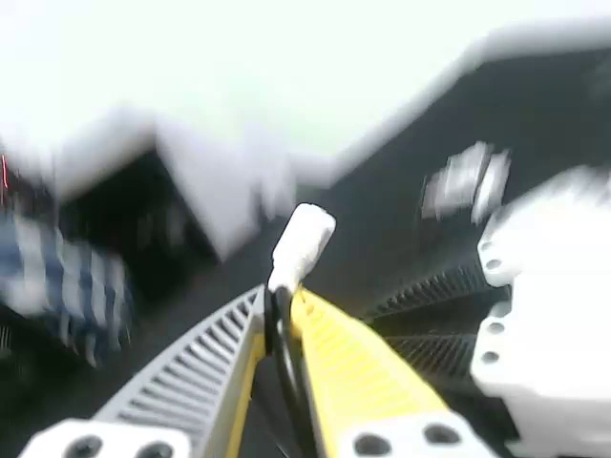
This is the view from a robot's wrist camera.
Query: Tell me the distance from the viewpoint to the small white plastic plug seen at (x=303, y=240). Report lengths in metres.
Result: The camera is 0.143 metres from the small white plastic plug seen at (x=303, y=240).
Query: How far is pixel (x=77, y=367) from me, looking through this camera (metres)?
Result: 0.554 metres, roughly.
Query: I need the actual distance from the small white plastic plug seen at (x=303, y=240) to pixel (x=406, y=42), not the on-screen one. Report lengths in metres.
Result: Around 0.842 metres, point to point.
